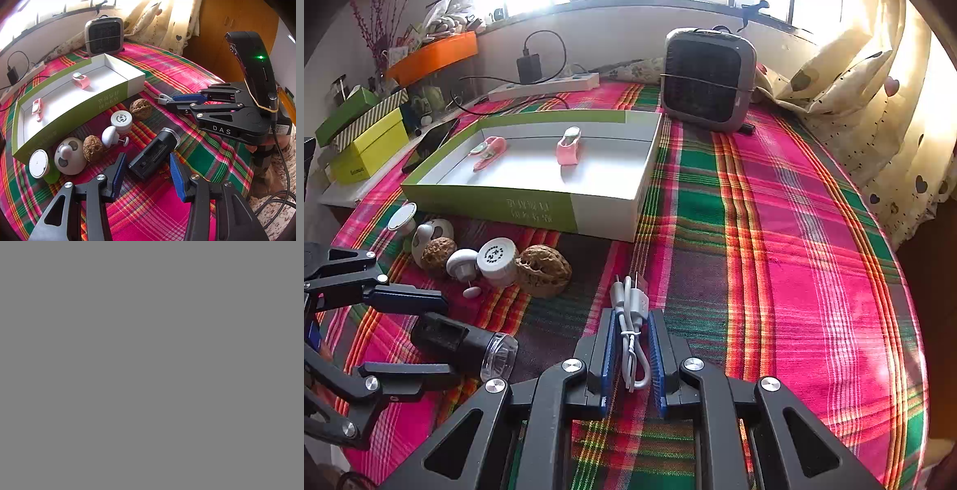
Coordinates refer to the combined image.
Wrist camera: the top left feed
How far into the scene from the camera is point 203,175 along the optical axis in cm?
12.3

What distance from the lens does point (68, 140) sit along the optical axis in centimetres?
10.8

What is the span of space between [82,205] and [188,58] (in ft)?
3.736

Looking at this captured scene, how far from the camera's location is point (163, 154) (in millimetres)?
117

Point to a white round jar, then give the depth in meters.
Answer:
[121,121], 0.134 meters

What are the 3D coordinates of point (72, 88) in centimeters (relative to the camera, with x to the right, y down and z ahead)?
(-15.2, -7.5, 18.5)

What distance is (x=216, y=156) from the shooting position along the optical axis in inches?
5.53

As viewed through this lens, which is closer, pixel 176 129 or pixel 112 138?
pixel 112 138

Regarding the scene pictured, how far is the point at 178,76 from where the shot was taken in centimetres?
25.6

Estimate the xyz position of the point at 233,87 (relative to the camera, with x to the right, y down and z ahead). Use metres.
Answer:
(0.129, -0.058, 0.129)

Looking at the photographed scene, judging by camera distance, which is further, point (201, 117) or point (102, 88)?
point (102, 88)

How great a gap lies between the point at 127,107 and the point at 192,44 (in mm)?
996

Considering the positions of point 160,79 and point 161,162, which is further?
point 160,79

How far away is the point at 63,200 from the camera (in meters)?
0.049

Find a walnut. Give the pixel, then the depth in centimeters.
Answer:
(92, 148), 10.1 centimeters

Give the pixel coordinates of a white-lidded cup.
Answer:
(39, 163)

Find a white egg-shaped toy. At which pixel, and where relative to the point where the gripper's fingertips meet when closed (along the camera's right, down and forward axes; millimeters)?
[69,156], offset (-84, -3, -31)

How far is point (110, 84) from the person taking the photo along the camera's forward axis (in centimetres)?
20.3

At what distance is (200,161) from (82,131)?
16.4 cm

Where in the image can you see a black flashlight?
[155, 150]

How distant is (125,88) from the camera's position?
0.162 meters

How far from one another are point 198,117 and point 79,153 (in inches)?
5.36
